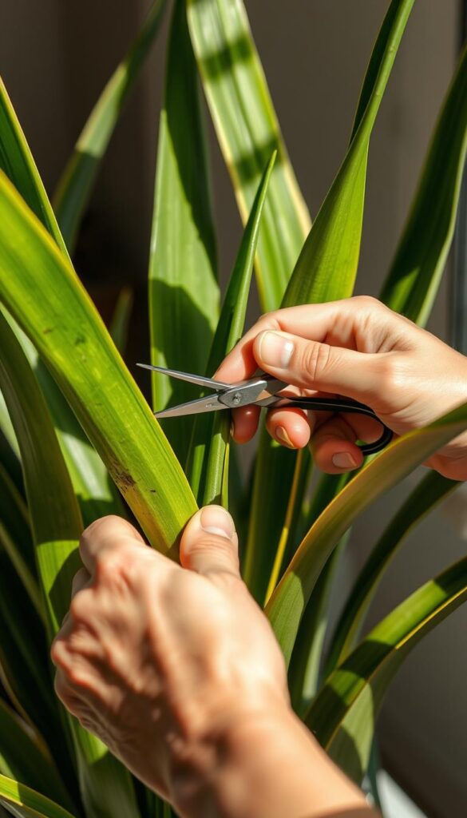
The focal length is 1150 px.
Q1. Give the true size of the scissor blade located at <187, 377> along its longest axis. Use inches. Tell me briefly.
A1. About 1.8 inches.

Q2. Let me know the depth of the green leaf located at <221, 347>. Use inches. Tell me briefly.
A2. Roughly 22.7 inches.

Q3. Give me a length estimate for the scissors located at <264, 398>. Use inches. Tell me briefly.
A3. Best guess, 5.0 inches.

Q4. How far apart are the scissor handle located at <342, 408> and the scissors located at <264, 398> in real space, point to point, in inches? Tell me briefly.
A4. It's about 2.1 inches.

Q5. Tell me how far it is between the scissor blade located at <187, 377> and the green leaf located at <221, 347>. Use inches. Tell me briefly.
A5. About 1.8 inches.

